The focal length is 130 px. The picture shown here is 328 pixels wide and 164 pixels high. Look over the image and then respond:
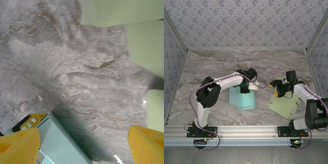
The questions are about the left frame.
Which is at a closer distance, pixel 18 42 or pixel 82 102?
pixel 82 102

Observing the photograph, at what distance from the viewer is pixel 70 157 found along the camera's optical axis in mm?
209

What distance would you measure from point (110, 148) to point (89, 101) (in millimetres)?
95

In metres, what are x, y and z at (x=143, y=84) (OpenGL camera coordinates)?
(0.054, -0.003, -0.117)

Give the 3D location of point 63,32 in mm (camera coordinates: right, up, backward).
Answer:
(-21, 55, -147)

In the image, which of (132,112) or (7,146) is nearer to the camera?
(7,146)

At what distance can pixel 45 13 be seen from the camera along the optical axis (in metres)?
0.149

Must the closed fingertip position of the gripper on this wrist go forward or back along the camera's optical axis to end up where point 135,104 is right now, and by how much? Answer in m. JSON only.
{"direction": "forward", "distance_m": 0.042}

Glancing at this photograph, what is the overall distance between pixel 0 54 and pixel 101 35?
0.981 ft

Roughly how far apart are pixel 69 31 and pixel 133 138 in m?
0.115

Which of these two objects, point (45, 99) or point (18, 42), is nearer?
point (18, 42)

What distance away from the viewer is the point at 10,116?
758mm

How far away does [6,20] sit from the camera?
0.704 ft

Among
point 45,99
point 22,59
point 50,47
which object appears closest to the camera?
point 50,47

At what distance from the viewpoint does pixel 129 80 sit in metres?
0.124

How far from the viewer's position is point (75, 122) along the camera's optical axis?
250 mm

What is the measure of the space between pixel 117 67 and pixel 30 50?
6.07 inches

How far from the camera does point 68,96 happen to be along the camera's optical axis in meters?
0.215

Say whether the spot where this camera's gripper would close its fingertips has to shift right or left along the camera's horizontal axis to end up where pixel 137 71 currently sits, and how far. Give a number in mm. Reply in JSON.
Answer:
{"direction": "right", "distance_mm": 47}

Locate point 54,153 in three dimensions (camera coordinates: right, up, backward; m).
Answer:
(-0.043, -0.111, -0.204)

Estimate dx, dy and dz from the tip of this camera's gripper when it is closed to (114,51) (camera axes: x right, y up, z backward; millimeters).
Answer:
(28, 62, -25)

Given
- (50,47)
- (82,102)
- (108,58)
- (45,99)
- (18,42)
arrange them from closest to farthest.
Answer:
(108,58) < (50,47) < (82,102) < (18,42) < (45,99)

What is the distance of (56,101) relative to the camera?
256 mm

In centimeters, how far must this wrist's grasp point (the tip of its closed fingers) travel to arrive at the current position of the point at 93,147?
19.1

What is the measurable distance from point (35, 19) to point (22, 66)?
133mm

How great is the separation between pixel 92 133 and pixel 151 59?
0.172 meters

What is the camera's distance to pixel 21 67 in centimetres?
28.2
